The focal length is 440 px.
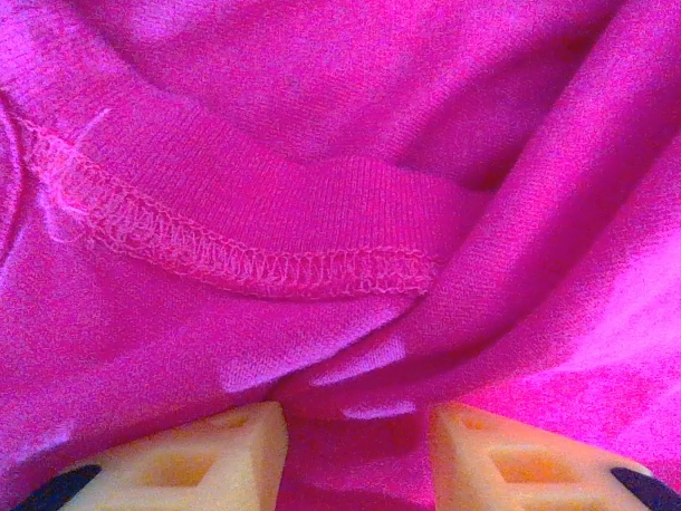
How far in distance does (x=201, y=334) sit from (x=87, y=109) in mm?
45

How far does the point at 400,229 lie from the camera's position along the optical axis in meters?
0.084

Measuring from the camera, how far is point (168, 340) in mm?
83

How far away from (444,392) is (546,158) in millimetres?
48

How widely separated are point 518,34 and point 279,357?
0.078 m

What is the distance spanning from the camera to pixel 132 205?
0.080 meters

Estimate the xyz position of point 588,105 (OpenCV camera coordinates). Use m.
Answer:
(0.045, -0.027, 0.078)

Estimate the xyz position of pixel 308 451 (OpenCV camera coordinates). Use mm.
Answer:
(-8, 46, 103)

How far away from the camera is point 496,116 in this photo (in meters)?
0.090

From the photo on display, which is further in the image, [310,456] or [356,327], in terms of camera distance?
[310,456]

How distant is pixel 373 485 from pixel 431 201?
71mm

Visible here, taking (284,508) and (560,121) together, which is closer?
(560,121)

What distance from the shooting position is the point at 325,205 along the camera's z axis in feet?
0.281

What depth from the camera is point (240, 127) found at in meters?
0.087

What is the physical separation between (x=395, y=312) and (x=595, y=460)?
0.039 m

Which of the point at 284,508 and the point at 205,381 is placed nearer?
the point at 205,381

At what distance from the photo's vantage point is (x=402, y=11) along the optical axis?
0.082 m

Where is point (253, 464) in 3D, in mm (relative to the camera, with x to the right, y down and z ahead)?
(-14, 34, 71)

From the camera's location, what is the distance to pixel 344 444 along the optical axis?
4.12 inches

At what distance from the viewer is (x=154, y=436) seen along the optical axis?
2.88 inches

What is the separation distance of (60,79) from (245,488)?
0.075 meters
